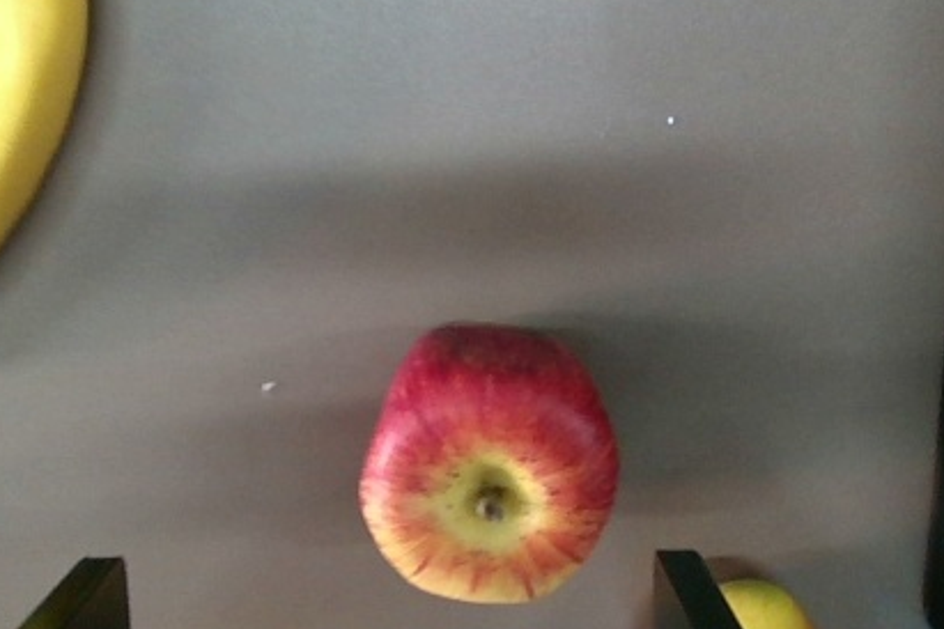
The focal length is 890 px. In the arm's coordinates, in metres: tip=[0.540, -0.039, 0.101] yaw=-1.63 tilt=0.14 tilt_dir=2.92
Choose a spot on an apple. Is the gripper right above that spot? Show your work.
Apple: at (490, 462)
Where the gripper would land: (414, 447)
Error right in the image ≈ 0.018 m
Error up in the image ≈ -0.004 m
Image right, in the arm's axes = (cos(yaw), sin(yaw)) = (cos(-1.63), sin(-1.63)) = (-0.059, -0.998)
Image up, in the arm's axes = (-sin(yaw), cos(yaw)) = (0.998, -0.059)
Move = error right × image right + error up × image up = 0.018 × (-0.059, -0.998) + (-0.004) × (0.998, -0.059) = (-0.005, -0.018) m
New position = tip + move = (0.540, -0.039) + (-0.005, -0.018) = (0.535, -0.057) m
Length of the move = √((-0.005)² + (-0.018)²) = 0.019 m
Lined up (within 0.02 m)? 0.019 < 0.02, so yes
